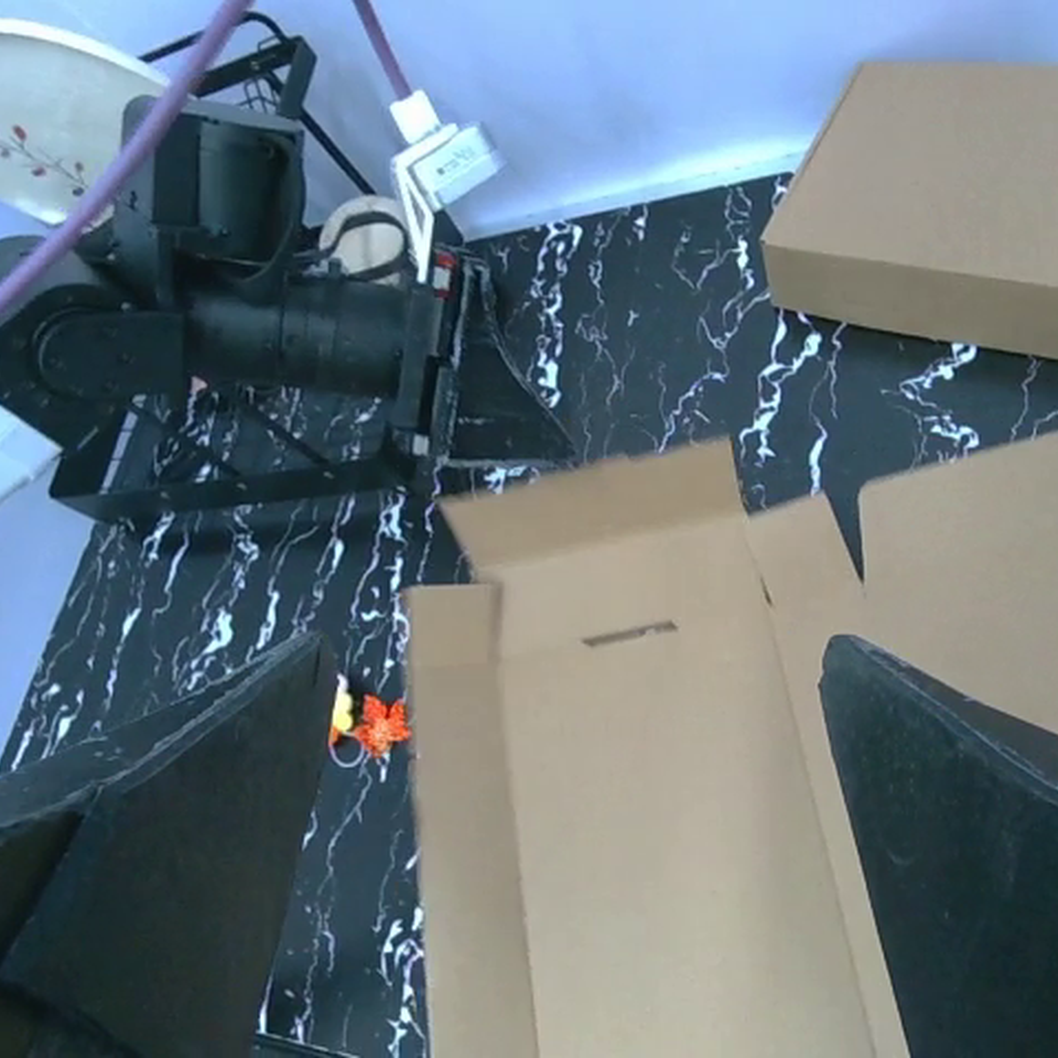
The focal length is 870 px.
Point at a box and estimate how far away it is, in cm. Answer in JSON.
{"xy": [984, 203], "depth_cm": 55.7}
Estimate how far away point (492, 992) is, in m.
0.48
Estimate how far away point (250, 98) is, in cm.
68.0
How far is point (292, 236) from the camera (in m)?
0.37
